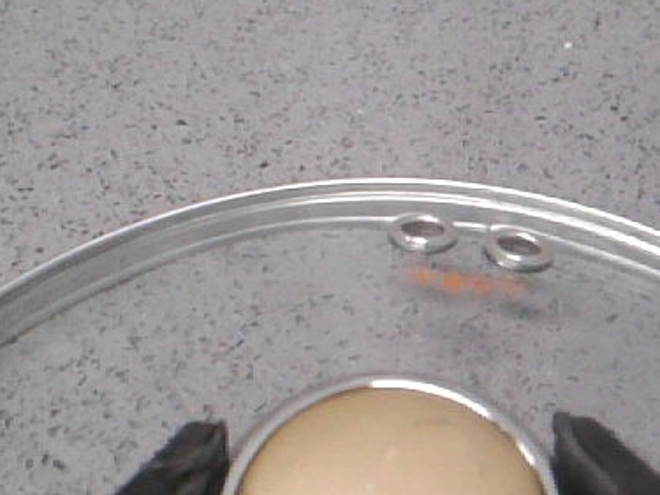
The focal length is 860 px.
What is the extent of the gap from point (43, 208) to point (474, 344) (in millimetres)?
124

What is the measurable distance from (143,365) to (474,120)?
0.128 meters

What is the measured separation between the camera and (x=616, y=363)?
0.201m

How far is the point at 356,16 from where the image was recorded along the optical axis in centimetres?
31.4

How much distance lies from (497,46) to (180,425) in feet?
0.575

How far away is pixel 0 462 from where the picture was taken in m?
0.188

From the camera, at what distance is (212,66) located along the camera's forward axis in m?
0.294

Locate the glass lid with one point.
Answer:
(266,270)

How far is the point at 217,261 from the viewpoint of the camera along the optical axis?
0.230 metres

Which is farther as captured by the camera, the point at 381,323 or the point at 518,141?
the point at 518,141

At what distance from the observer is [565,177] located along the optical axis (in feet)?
0.817

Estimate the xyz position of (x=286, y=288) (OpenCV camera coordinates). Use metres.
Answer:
(-0.011, 0.010, 0.222)

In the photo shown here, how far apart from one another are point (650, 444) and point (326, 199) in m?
0.109

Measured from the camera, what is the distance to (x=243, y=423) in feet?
0.633

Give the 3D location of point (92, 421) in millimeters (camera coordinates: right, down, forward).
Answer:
(-52, 39, 195)

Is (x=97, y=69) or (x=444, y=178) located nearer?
(x=444, y=178)

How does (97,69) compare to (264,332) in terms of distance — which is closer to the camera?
(264,332)

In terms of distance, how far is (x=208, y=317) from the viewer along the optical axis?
0.709 ft
